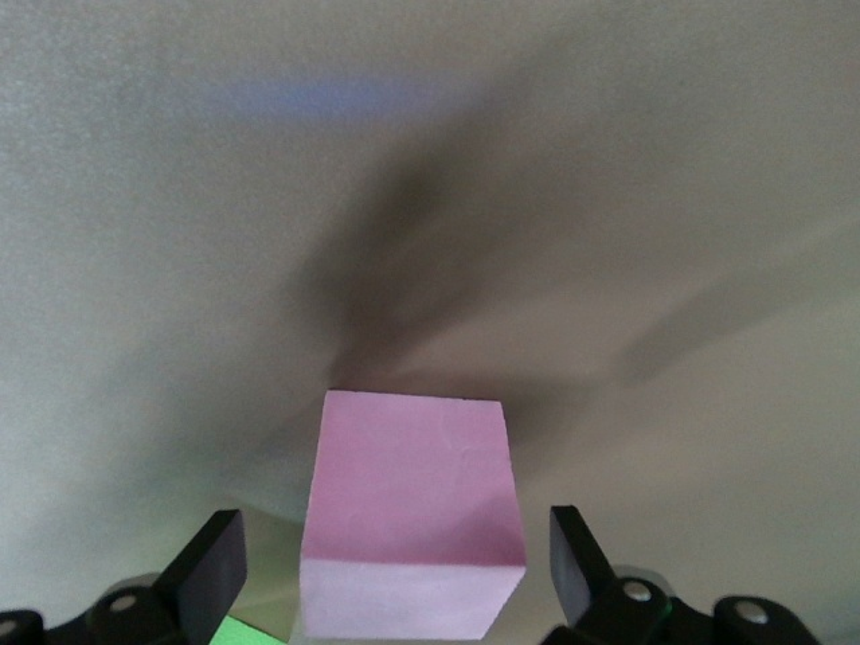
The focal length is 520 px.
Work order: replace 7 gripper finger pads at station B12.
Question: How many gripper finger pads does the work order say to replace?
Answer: 7 finger pads

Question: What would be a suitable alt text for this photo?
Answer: A pink block sits between two black gripper fingers on a plain, greyish surface with soft shadows.

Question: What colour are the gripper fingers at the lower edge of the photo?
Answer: Black

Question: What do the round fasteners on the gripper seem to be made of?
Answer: They seem to be made of metal.

